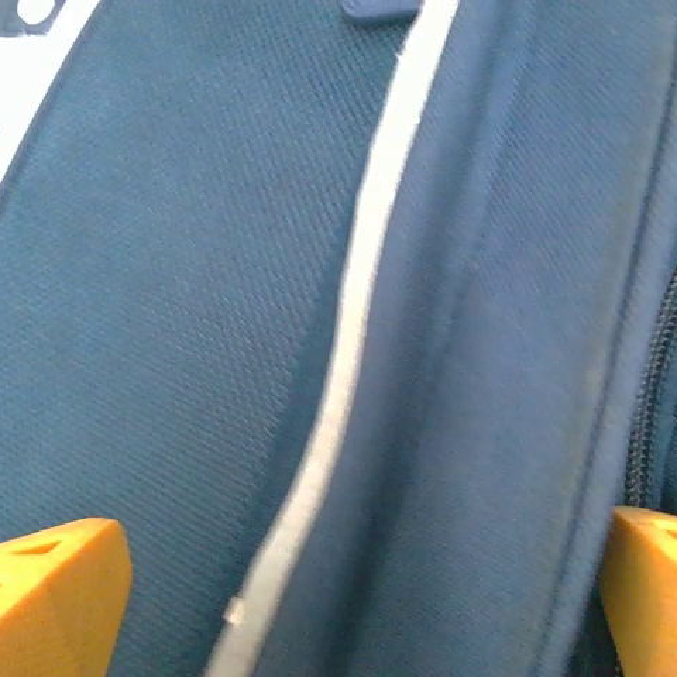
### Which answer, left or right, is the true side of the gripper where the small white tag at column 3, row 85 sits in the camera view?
left

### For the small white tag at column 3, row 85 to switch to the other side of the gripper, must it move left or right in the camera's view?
right

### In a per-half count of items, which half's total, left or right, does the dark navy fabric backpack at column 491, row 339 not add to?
left

